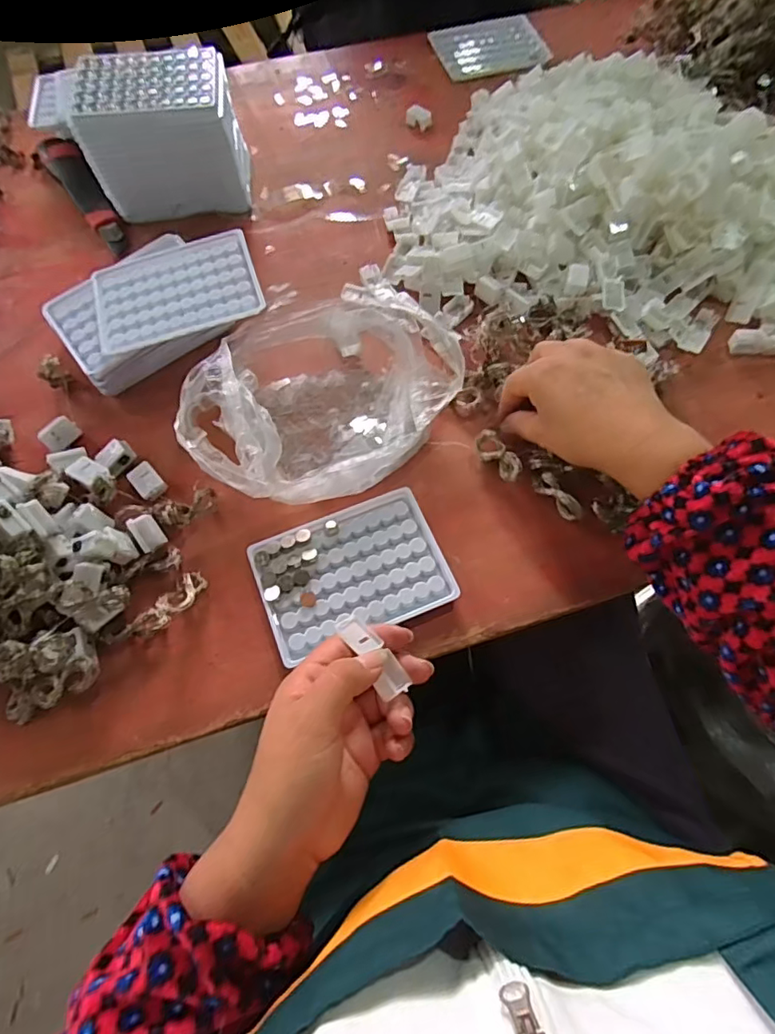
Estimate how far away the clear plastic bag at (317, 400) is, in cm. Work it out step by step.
Opposite edges: (173, 429), (464, 376)
Actual span ≈ 23.4 cm
Span in pixels = √((464 - 173)² + (429 - 376)²) = 296 px
Focal length ≈ 540 px
Distance = focal length · actual span / span in pixels = 540 · 23.4 / 296 = 42.7 cm
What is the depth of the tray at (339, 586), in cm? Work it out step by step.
Opposite edges: (264, 609), (436, 540)
Actual span ≈ 13.4 cm
Span in pixels = √((436 - 264)² + (609 - 540)²) = 185 px
Distance = focal length · actual span / span in pixels = 540 · 13.4 / 185 = 39.1 cm
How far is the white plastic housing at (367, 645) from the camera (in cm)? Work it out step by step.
Opposite edges: (349, 618), (400, 695)
Actual span ≈ 5.5 cm
Span in pixels = √((400 - 349)² + (695 - 618)²) = 92 px
Distance = focal length · actual span / span in pixels = 540 · 5.5 / 92 = 32.3 cm
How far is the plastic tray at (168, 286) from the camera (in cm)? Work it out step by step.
Opposite edges: (96, 314), (255, 270)
Actual span ≈ 13.3 cm
Span in pixels = √((255 - 96)² + (314 - 270)²) = 165 px
Distance = focal length · actual span / span in pixels = 540 · 13.3 / 165 = 43.5 cm
